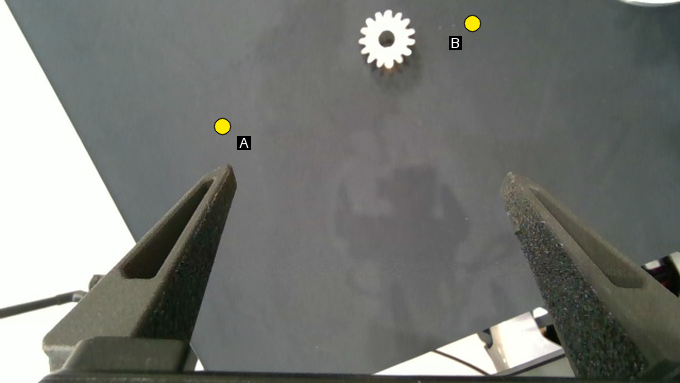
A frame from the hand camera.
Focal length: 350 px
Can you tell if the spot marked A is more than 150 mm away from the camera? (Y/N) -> Y
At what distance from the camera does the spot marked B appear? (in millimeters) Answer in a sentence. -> From the viewpoint of this photo, the spot marked B is 332 mm away.
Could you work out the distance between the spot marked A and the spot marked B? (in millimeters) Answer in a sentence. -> The estimated distance from the spot marked B to the spot marked A is 277 mm.
